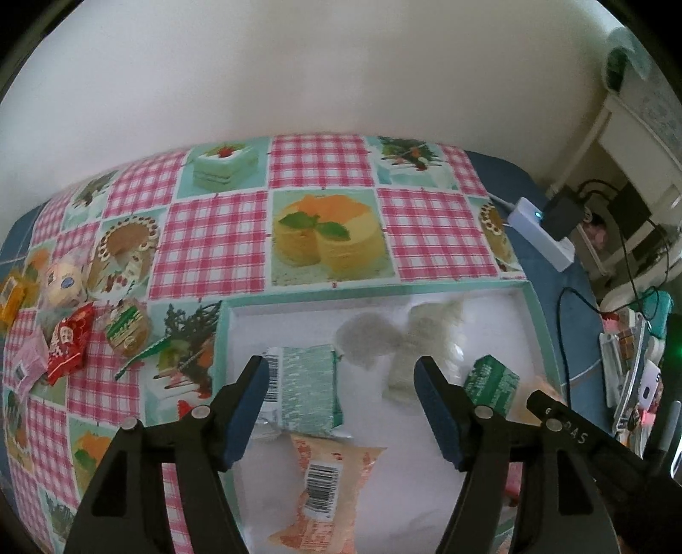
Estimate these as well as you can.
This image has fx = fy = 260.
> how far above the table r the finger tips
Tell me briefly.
The tips are 7.6 cm up.
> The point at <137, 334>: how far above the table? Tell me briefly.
Its height is 2.1 cm.
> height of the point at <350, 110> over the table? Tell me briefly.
It's 2.6 cm up.
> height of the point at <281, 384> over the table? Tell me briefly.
It's 3.7 cm up.
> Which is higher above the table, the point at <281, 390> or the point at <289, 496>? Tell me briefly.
It's the point at <281, 390>.
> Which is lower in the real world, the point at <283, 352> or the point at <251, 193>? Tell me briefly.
It's the point at <251, 193>.
